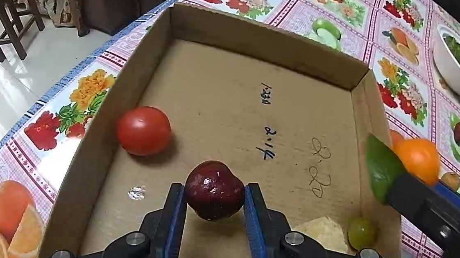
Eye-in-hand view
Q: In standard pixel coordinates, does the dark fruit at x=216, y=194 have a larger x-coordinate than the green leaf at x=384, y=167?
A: no
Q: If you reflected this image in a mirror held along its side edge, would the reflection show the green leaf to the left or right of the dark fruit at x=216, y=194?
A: left
